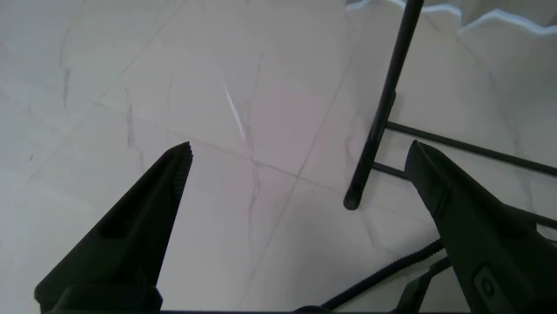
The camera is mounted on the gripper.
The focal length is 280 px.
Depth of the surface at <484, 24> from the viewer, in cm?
I'd say 95.8cm.

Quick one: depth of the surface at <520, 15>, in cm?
Depth: 92.9cm.

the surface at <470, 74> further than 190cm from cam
No.

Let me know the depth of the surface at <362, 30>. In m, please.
It's 1.018m away.

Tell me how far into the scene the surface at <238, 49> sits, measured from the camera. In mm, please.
I'd estimate 1049mm.

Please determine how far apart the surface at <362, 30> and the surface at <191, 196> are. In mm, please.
Roughly 822mm in a straight line.

